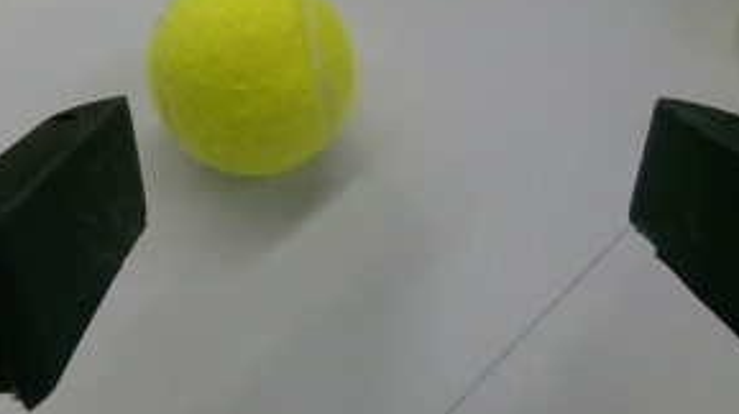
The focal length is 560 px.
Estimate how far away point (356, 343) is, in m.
0.17
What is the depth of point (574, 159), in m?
0.22
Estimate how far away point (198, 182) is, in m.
0.20
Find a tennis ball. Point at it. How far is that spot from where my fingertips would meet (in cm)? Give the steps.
Where the fingertips would meet: pixel (377, 147), depth ≈ 10.8 cm
Tennis ball: pixel (249, 57), depth ≈ 14.8 cm
Ahead = object depth - fingertip depth = 14.8 - 10.8 = 4.0 cm
Right of the fingertips ≈ -3.2 cm
Down from the fingertips ≈ -2.6 cm
Total distance = sqrt(ahead^2 + right^2 + down^2) = sqrt(4.0^2 + (-3.2)^2 + (-2.6)^2) = 5.7 cm
